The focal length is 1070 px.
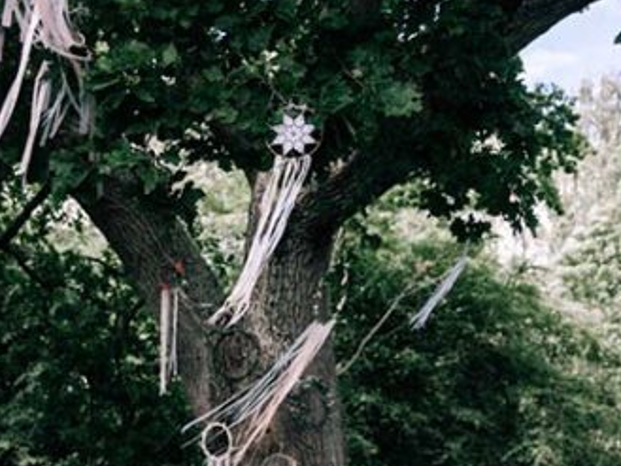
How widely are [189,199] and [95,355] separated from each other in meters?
3.28

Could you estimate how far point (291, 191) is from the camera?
16.3 ft

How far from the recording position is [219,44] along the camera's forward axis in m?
4.92

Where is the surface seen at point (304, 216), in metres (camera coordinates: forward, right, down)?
(6.73, -0.04, -0.11)

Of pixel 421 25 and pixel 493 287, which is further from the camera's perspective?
pixel 493 287

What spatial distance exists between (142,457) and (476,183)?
13.9 ft

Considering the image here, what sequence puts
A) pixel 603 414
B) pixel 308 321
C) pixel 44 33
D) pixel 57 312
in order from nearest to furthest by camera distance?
pixel 44 33, pixel 308 321, pixel 57 312, pixel 603 414

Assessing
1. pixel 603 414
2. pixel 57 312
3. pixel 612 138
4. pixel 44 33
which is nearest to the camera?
pixel 44 33

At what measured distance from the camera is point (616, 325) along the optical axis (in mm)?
18973

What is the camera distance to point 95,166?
465cm

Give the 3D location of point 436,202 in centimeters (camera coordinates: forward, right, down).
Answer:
(622, 73, -18)

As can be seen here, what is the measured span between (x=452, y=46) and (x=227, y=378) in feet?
8.74

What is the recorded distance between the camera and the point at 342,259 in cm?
1019

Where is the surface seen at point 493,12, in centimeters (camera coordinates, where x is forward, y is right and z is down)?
(523, 90, -109)

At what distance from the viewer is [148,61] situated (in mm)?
4510

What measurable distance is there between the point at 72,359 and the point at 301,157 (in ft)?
12.4

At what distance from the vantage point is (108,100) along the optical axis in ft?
15.0

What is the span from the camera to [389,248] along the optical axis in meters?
17.0

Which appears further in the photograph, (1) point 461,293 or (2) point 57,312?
(1) point 461,293

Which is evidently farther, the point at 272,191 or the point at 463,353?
the point at 463,353

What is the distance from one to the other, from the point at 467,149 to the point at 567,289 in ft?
57.3

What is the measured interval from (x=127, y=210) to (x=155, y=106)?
84.0 inches

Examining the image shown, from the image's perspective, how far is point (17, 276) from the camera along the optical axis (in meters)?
8.27
